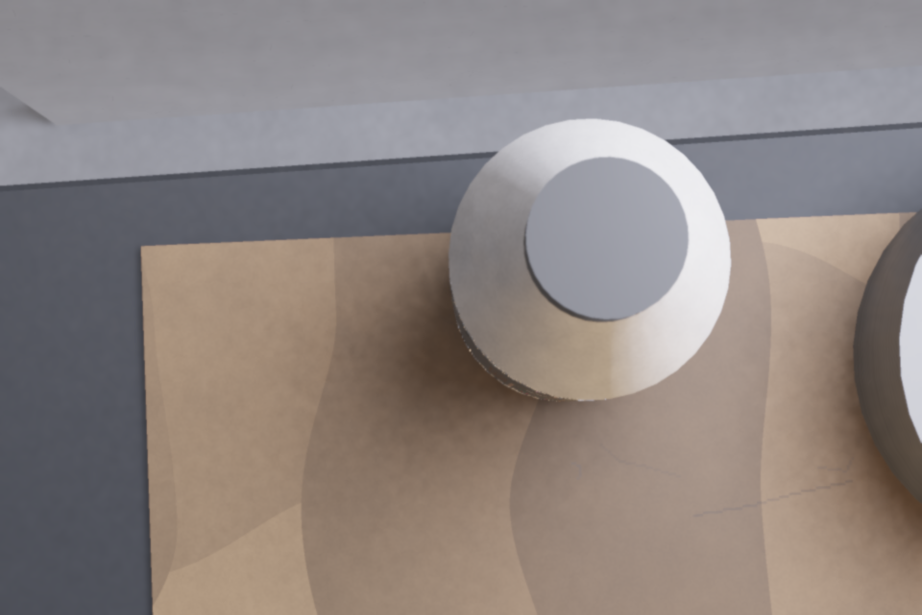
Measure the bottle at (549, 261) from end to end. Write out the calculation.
Actual size ≈ 5.8 cm
Edges: (450, 267), (729, 251)
Apparent size = √((729 − 450)² + (267 − 251)²) = 279 px
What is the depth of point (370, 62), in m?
1.20
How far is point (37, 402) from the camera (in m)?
0.45
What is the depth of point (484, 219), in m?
0.34
